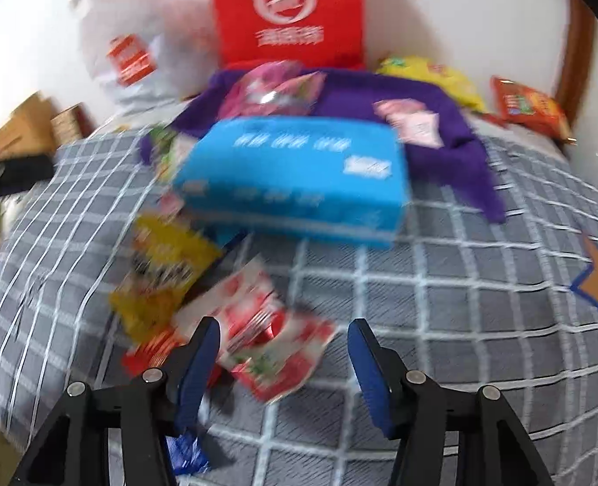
1. distance from camera to the red-and-white snack packet located at (264,341) in inches? Reply in plain English.
Roughly 5.1 inches.
2. Camera distance of the spot at pixel (193,280) in inches? Reply in plain English.
The depth is 6.4 inches.
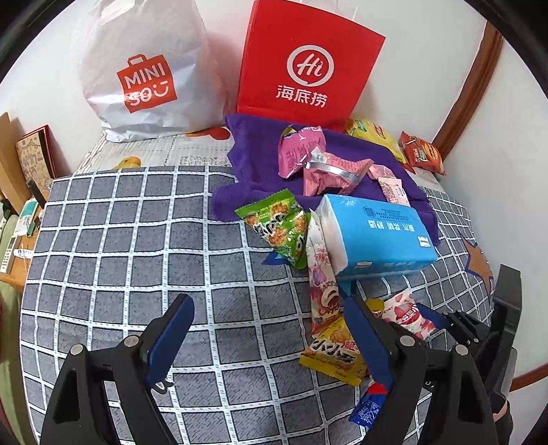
3. distance from camera to the red paper bag located at (308,66) in inches? Reply in plain English.
Roughly 11.9 inches.
4. Camera distance of the white bag located at (147,73) in inches? Reply in plain English.
The depth is 8.8 inches.
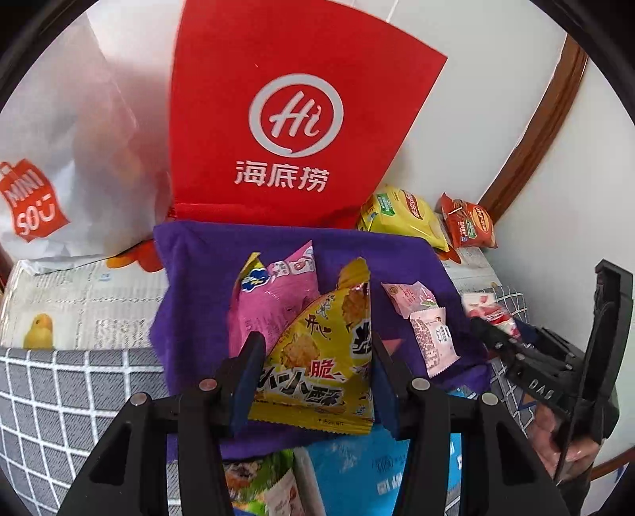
5. distance from camera to the yellow triangular snack packet located at (318,357) in inches? Reply in plain English.
Roughly 3.9 inches.
6. Camera distance of the purple cloth located at (191,278) in inches? Reply in plain English.
The depth is 7.9 inches.
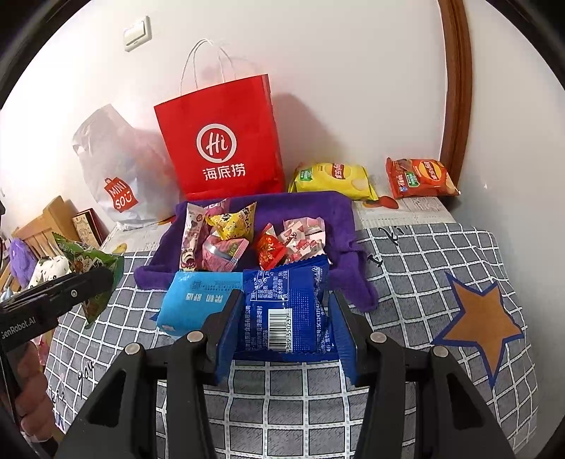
7. distance from camera to the purple cloth located at (339,215) in inches? Reply in plain English.
Roughly 14.7 inches.
8. Camera distance of the blue snack packet located at (286,307) in inches? Reply in plain English.
The depth is 4.1 inches.
